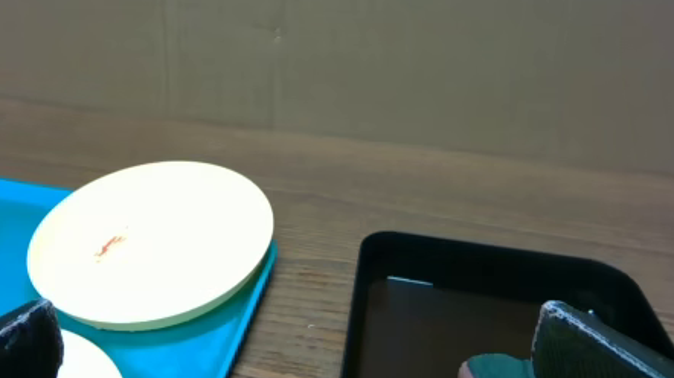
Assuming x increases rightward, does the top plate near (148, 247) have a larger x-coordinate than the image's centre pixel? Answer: No
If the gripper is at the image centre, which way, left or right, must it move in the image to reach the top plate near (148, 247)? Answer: Left
